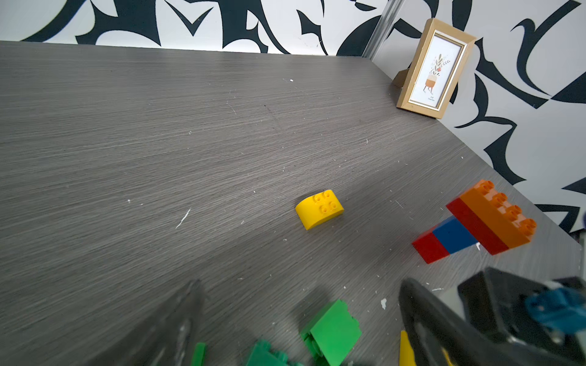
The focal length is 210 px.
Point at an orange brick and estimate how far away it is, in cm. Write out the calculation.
Location: (513, 227)
Opposite edges: (487, 226), (510, 203)
Size in the image = √((510 − 487)² + (226 − 203)²) = 33 px
Real size ≈ 3.3 cm
Distance from the camera = focal length × real size / size in the image = 210 × 3.3 / 33 = 21.0 cm
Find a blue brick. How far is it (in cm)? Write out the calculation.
Location: (450, 231)
Opposite edges: (443, 246), (464, 227)
Size in the image = √((464 − 443)² + (246 − 227)²) = 28 px
Real size ≈ 3.5 cm
Distance from the camera = focal length × real size / size in the image = 210 × 3.5 / 28 = 26.2 cm
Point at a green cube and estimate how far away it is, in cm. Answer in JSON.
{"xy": [330, 334], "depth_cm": 17.3}
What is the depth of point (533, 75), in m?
0.49
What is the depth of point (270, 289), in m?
0.21
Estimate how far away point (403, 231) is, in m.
0.31
